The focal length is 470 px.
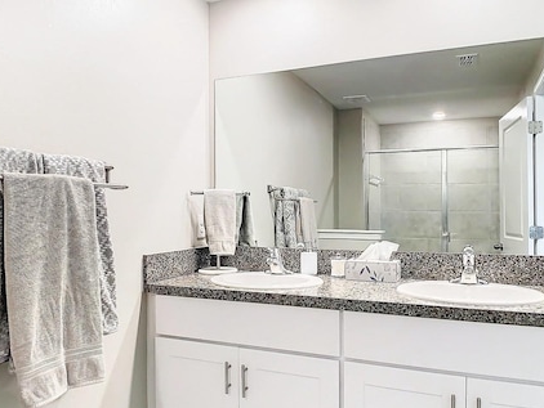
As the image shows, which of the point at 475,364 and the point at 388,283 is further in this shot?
the point at 388,283

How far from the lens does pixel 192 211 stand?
89.9 inches

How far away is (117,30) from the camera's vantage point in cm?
187

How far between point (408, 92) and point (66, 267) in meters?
1.59

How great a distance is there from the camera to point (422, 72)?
2.10m

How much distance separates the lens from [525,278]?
1884 millimetres

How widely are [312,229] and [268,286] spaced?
0.43 meters

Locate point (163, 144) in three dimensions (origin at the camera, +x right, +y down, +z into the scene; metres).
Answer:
(-0.49, -0.26, 2.11)

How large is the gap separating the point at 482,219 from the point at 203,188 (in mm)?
1330

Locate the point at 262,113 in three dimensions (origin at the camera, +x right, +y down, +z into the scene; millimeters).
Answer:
(-49, -456, 2395)

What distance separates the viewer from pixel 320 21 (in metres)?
2.27

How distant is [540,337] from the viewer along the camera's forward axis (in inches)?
53.6

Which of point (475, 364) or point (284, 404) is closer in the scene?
point (475, 364)

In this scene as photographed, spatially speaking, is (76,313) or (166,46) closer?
(76,313)

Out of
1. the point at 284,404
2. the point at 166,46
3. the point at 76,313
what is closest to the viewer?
the point at 76,313

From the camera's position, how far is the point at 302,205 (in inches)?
90.1

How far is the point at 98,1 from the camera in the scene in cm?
178

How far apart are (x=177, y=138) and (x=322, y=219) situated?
2.60 ft

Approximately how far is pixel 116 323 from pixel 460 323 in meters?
1.15

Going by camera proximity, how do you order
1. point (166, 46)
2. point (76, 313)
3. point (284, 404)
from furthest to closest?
point (166, 46) > point (284, 404) > point (76, 313)

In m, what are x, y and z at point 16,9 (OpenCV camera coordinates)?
(-0.79, -0.60, 1.47)

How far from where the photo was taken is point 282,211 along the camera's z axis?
7.64 feet

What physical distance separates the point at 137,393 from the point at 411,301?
1.20 meters
